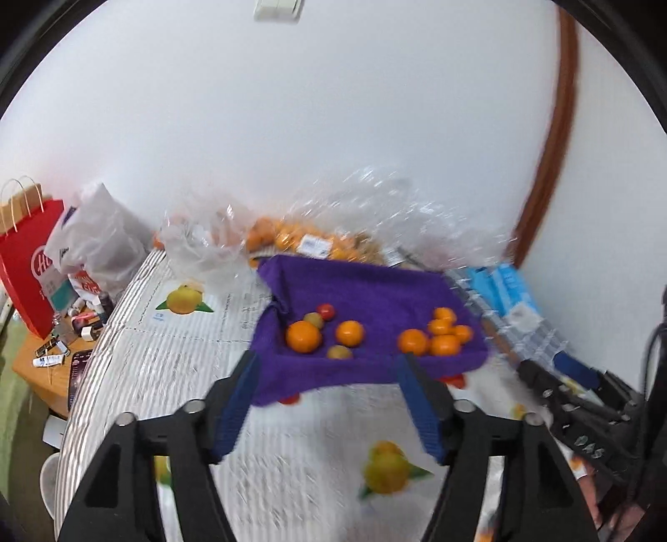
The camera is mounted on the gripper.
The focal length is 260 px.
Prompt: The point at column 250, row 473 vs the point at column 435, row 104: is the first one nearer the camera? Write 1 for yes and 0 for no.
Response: 1

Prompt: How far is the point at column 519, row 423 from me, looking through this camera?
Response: About 6.4 centimetres.

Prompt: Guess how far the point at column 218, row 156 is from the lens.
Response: Maybe 44.2 centimetres.

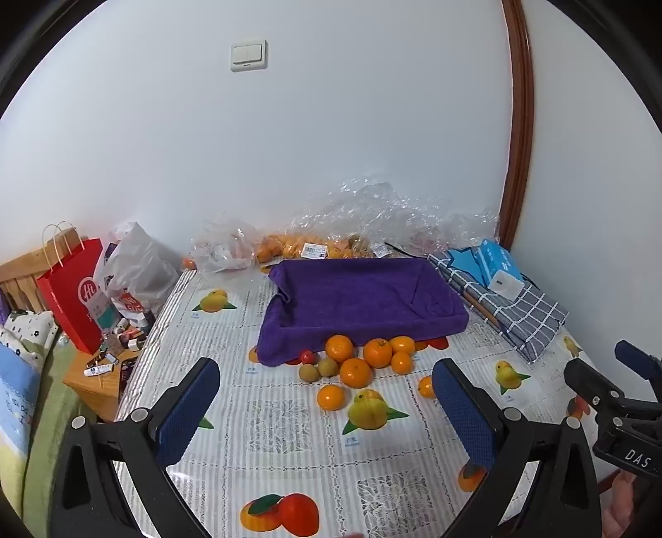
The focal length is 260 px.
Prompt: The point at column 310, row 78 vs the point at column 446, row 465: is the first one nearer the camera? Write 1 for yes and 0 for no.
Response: 0

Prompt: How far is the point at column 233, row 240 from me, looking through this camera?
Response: About 45.6 centimetres.

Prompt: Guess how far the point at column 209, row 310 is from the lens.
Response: Maybe 44.5 centimetres.

